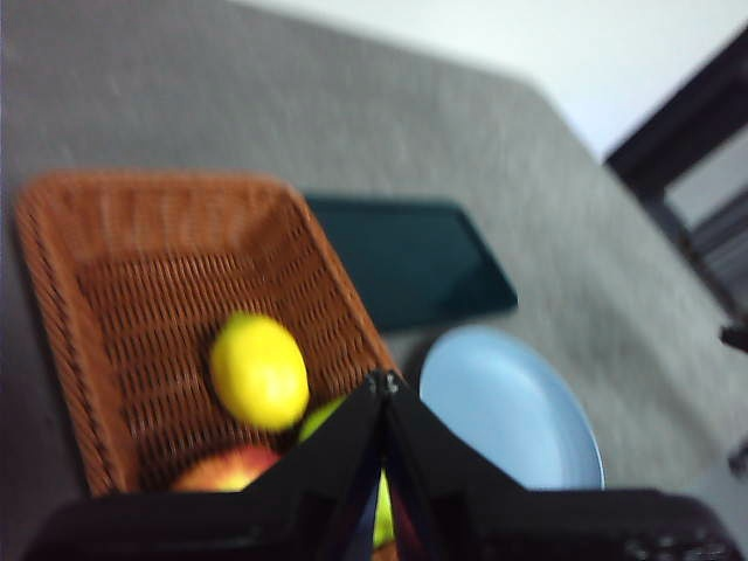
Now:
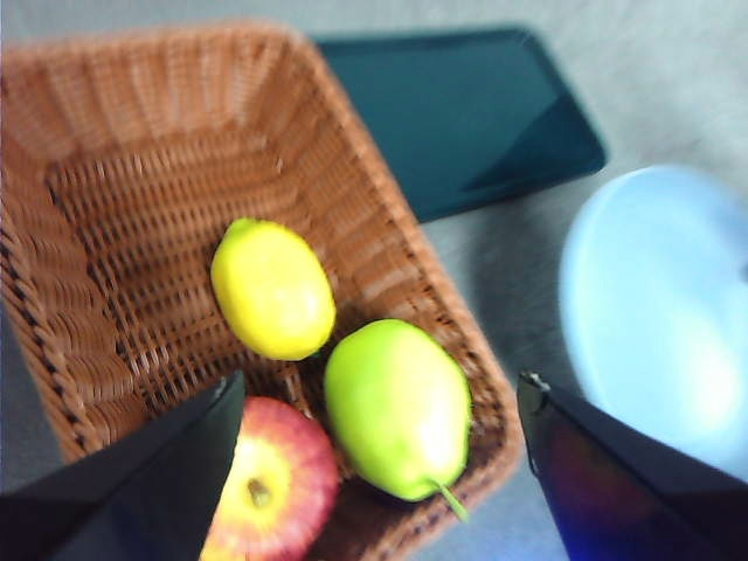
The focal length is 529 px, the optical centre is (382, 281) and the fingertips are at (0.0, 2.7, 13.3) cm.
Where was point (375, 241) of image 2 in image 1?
[342, 340]
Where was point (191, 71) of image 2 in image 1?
[207, 205]
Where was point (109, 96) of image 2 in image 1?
[141, 216]
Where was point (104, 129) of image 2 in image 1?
[131, 240]
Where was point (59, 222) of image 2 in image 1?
[86, 306]
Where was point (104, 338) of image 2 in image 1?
[114, 401]
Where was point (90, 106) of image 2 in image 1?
[125, 222]
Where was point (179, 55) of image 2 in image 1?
[201, 192]
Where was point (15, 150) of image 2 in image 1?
[64, 245]
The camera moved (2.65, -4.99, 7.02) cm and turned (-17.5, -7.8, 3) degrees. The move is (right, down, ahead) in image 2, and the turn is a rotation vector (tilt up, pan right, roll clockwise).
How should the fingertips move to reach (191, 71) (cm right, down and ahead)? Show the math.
In image 1: (207, 205)
Lens distortion: small
Without the rotation = (207, 205) rotated by (17.5, 7.8, -3) degrees = (264, 41)
Shift in x = 264 - 191 = 73 px
Pixels from centre = 264 - 382 = -118 px
Depth = (focal length × move right - pixels from centre × move ahead) / shift = (529 × 2.65 - (-118) × 7.02) / 73 = (1401.85 - (-828.36)) / 73 = 2230.21 / 73 = 30.6 cm
Right of the camera = (x - centre x) × depth / focal length = (191 - 382) × 30.6 / 529 = -11.0 cm
Down from the camera = (y - centre y) × depth / focal length = (71 - 281) × 30.6 / 529 = -12.1 cm
From the fingertips = (right, down, depth) - fingertips = (-11.0, -12.1, 30.6) - (0.0, 2.7, 13.3) = (-11.0, -14.8, 17.3) cm
Would the fingertips close on that exact spot? no
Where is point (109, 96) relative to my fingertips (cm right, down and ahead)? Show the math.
In image 1: (141, 216)
Lens distortion: small
Without the rotation = (141, 216) rotated by (17.5, 7.8, -3) degrees = (200, 60)
Shift in x = 200 - 109 = 91 px
Pixels from centre = 200 - 382 = -182 px
Depth = (focal length × move right - pixels from centre × move ahead) / shift = (529 × 2.65 - (-182) × 7.02) / 91 = (1401.85 - (-1277.64)) / 91 = 2679.49 / 91 = 29.4 cm
Right of the camera ≈ -15.0 cm
Down from the camera ≈ -10.2 cm
From the fingertips = (right, down, depth) - fingertips = (-15.0, -10.2, 29.4) - (0.0, 2.7, 13.3) = (-15.0, -12.9, 16.1) cm
Would the fingertips close on that exact spot? no
